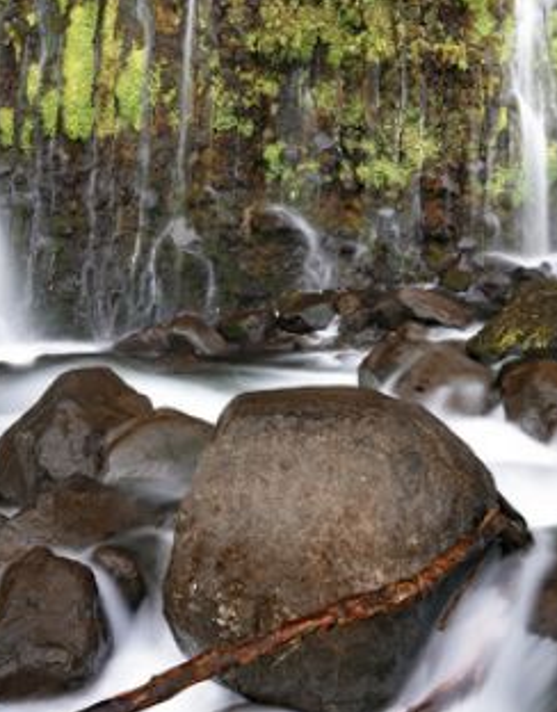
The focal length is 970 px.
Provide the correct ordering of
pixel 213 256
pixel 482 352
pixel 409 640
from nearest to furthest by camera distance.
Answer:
pixel 409 640 < pixel 482 352 < pixel 213 256

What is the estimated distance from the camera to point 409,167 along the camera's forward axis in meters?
9.70

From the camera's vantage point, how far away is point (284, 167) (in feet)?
31.2

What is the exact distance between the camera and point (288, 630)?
7.65 feet

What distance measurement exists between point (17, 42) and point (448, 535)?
7308 mm

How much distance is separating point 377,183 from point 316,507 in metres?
6.73

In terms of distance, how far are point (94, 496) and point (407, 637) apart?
1.86m

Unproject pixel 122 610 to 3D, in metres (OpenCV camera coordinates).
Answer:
(-0.63, 1.04, 4.07)

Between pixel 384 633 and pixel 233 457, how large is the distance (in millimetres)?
801

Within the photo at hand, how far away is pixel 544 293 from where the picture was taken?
25.3ft

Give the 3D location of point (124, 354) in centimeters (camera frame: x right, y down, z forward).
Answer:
(-126, -2, 811)

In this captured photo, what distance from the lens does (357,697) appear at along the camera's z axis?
3303 mm

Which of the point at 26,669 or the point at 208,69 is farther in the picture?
the point at 208,69

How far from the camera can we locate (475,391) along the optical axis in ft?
20.6

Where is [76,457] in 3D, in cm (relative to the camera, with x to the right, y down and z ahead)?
(-105, 53, 519)

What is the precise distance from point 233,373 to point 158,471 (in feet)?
8.22

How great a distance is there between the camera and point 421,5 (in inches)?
387

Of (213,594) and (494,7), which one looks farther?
(494,7)

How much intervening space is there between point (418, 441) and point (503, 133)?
718 centimetres

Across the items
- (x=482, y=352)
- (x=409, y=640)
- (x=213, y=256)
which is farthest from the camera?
(x=213, y=256)

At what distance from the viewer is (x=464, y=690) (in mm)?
3309

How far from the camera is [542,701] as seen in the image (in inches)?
123

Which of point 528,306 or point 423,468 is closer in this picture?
point 423,468
